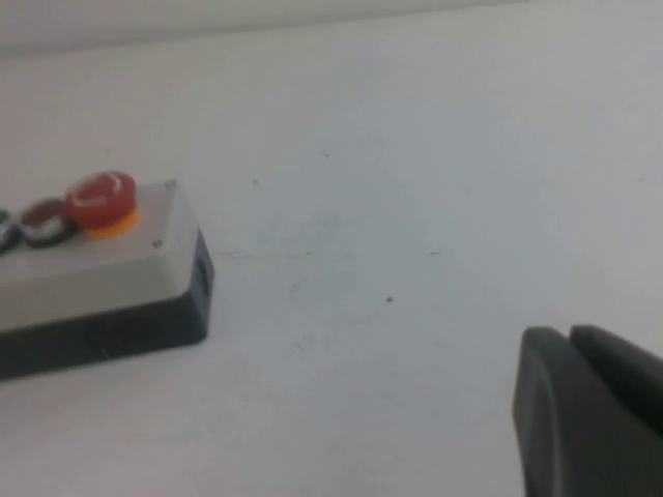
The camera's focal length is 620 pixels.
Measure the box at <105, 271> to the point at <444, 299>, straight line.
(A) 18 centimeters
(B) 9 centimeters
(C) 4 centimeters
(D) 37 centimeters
(A)
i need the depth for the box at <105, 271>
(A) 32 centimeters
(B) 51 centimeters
(A)
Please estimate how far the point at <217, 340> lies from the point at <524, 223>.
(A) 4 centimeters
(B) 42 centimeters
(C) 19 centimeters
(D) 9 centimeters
(C)
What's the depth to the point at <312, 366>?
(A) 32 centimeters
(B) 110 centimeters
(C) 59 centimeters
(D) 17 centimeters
(A)
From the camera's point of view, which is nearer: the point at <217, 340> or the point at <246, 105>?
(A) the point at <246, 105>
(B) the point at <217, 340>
(B)
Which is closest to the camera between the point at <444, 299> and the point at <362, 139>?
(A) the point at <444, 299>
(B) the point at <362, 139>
(A)
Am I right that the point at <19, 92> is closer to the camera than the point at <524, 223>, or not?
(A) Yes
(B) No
(B)
